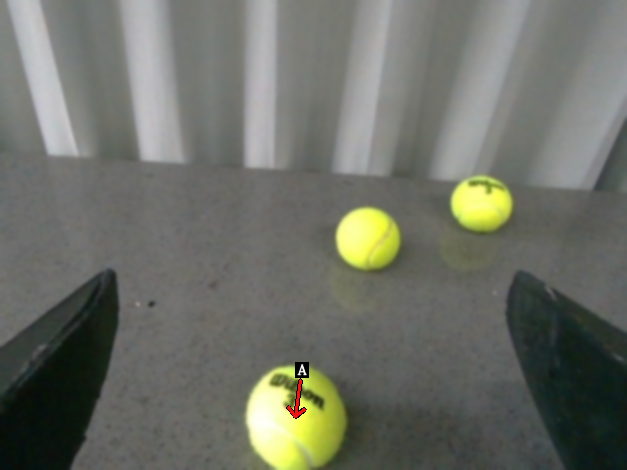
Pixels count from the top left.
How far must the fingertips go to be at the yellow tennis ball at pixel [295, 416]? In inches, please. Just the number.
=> 9.4
